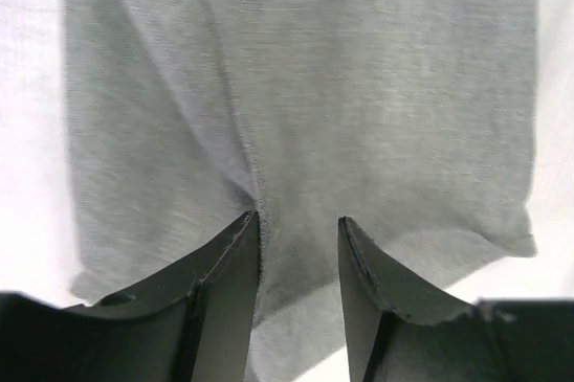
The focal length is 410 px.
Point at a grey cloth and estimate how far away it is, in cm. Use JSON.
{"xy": [311, 73], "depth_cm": 17.4}
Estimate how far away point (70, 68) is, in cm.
16.2
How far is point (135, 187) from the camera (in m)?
0.18
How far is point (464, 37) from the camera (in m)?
0.18
